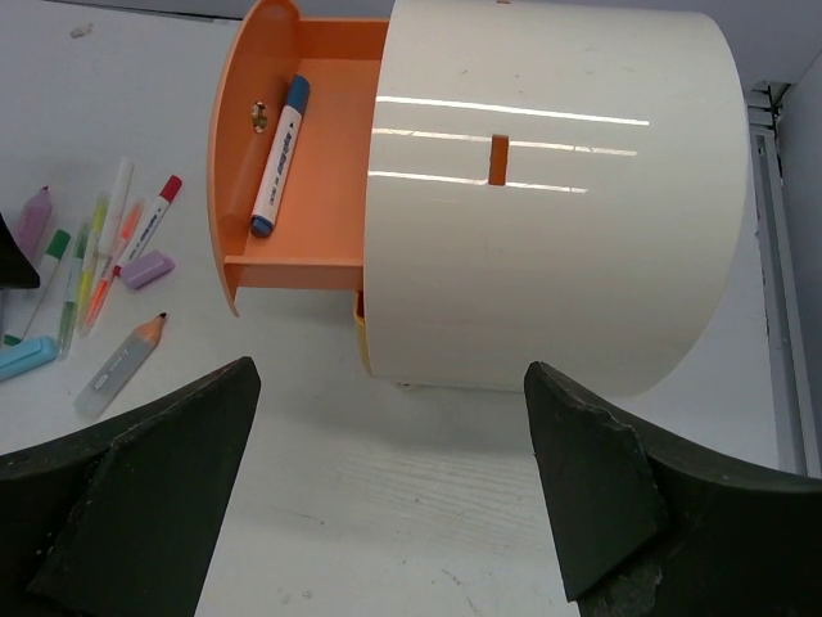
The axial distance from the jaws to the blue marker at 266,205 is 0.136 m.
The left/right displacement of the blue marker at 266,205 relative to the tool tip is 0.073 m left.
